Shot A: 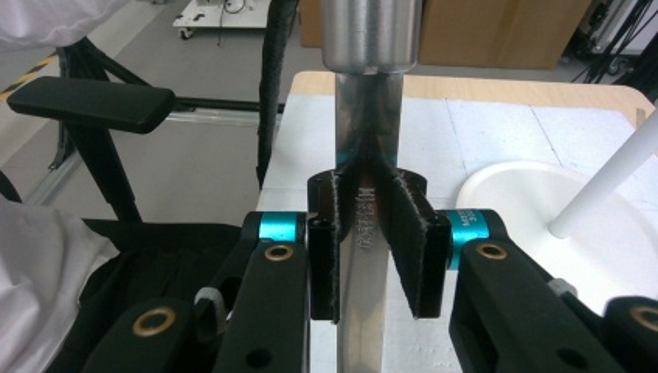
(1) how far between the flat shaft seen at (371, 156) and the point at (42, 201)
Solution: 1.532 metres
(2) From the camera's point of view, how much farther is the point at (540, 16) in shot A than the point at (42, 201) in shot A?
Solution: 0.503 metres
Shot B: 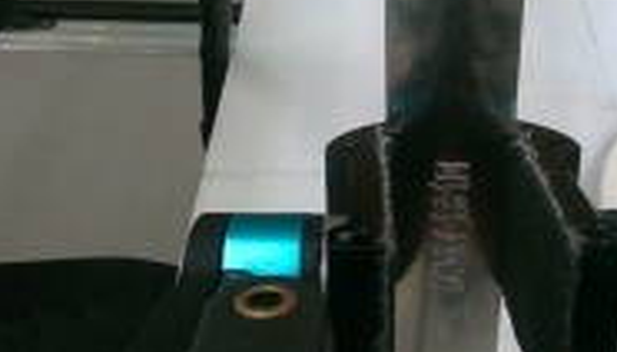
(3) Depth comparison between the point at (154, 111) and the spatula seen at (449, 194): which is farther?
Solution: the point at (154, 111)
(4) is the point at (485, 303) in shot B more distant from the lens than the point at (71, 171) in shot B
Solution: no
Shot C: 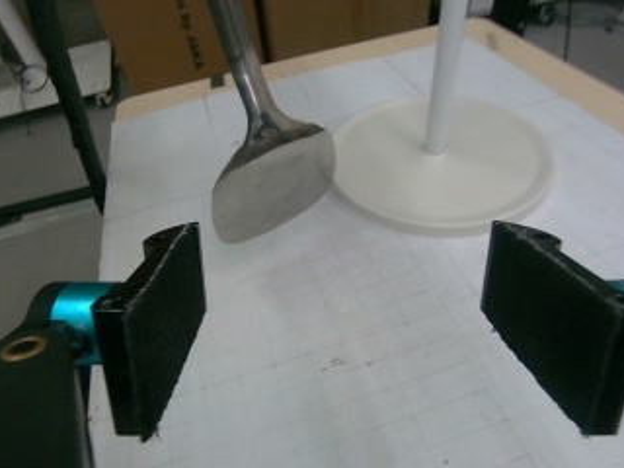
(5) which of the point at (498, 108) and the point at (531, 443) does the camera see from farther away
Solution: the point at (498, 108)
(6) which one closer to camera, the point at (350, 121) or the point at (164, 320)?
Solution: the point at (164, 320)
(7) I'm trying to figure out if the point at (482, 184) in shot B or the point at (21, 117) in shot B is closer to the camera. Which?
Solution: the point at (482, 184) in shot B
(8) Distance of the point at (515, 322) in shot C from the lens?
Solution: 0.091 metres
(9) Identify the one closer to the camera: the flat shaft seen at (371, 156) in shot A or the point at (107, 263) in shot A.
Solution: the flat shaft seen at (371, 156) in shot A
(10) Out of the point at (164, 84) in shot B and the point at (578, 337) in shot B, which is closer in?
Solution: the point at (578, 337) in shot B
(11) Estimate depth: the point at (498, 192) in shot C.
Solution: 0.357 metres
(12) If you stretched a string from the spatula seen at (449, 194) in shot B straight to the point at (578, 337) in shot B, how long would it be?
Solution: 0.034 metres
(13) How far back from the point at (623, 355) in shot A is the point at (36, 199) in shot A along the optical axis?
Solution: 1.165 metres
